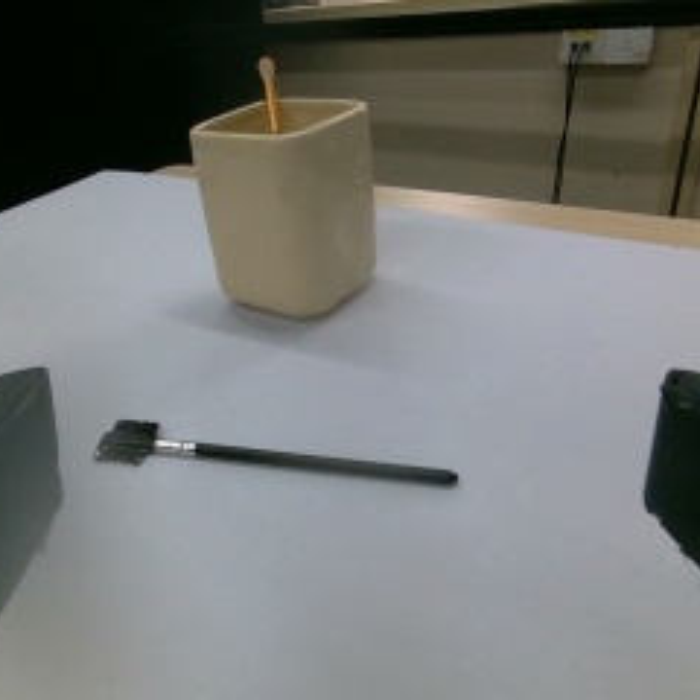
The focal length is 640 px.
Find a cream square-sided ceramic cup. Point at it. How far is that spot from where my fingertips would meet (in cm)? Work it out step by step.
Where the fingertips would meet: pixel (343, 384), depth ≈ 11.2 cm
Cream square-sided ceramic cup: pixel (287, 202), depth ≈ 33.3 cm
Forward = object depth - fingertip depth = 33.3 - 11.2 = 22.1 cm
Right of the fingertips ≈ -1.2 cm
Down from the fingertips ≈ -8.3 cm
Distance = √(forward² + right² + down²) = √(22.1² + (-1.2)² + (-8.3)²) = 23.6 cm
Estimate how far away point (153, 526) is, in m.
0.255
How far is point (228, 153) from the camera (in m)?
0.337
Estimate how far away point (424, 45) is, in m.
1.514
